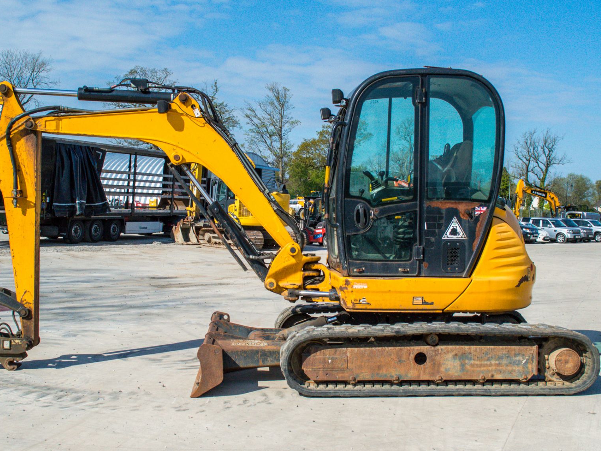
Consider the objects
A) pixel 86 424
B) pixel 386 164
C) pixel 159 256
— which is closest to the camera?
pixel 86 424

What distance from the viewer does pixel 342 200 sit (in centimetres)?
538

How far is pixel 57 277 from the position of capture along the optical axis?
40.4 feet

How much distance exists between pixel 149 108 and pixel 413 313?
338cm

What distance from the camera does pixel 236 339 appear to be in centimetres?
573

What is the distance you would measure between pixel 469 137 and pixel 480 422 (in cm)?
256

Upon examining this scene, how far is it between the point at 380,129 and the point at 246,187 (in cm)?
154

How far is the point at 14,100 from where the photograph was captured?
570 cm

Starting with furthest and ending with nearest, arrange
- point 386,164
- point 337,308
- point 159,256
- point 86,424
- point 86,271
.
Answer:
point 159,256, point 86,271, point 337,308, point 386,164, point 86,424

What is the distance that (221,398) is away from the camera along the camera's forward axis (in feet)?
17.1

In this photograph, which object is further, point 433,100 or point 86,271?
point 86,271

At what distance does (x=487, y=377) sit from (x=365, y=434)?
1.55 meters

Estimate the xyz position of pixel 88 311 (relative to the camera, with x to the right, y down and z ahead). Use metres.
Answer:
(-3.40, 1.39, 8.91)

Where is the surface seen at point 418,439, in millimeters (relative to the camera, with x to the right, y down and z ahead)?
(917, 1662, 4444)

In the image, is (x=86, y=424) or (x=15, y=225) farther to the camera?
(x=15, y=225)

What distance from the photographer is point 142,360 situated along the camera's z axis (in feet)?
20.8

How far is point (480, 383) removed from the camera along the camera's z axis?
17.8 feet

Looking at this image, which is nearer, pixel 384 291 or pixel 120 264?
pixel 384 291

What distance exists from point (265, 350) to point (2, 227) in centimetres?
1884

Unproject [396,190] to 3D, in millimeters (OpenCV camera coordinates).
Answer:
(905, -335, 5347)

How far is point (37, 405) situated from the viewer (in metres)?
4.88

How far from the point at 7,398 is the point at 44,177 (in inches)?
121

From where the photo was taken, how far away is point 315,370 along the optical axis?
5252 millimetres
